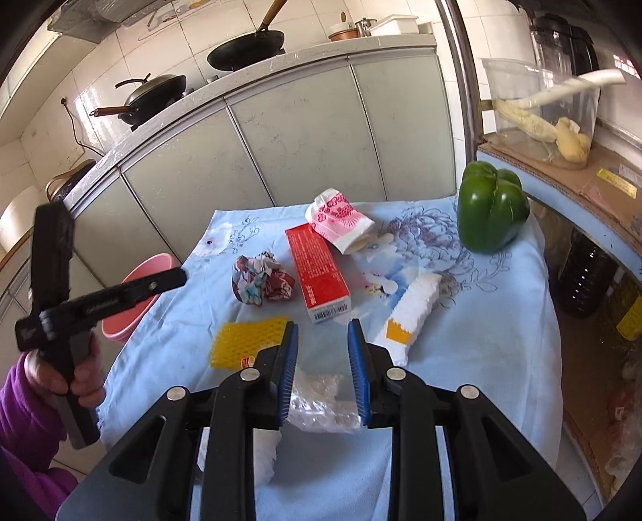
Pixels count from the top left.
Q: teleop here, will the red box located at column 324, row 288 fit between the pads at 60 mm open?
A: yes
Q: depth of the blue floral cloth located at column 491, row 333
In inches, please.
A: 6
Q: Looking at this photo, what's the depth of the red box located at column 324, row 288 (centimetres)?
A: 23
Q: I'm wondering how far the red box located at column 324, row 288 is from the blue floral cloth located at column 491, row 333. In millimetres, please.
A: 158
